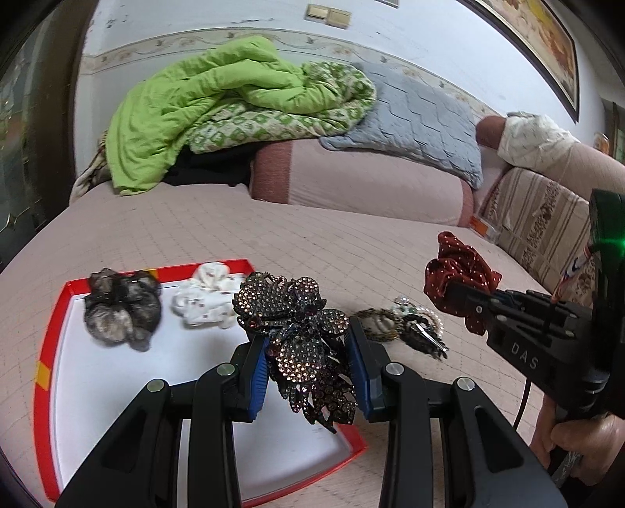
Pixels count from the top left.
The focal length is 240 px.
Q: Camera-to-rhinestone flower hair clip range? Roughly is fine.
A: About 10 centimeters.
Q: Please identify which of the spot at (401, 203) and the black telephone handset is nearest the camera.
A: I can't find the black telephone handset in this picture.
Q: between the white dotted scrunchie and the spot at (362, 95) which is further from camera
A: The farther one is the spot at (362, 95).
Q: Give a pixel on a dark grey scrunchie, and its distance along the optical axis in cm.
A: (121, 309), 17 centimeters
Q: I want to know how far the spot at (328, 396) is from the camera. Roughly is fine.
A: It's roughly 10 centimeters from the lens.
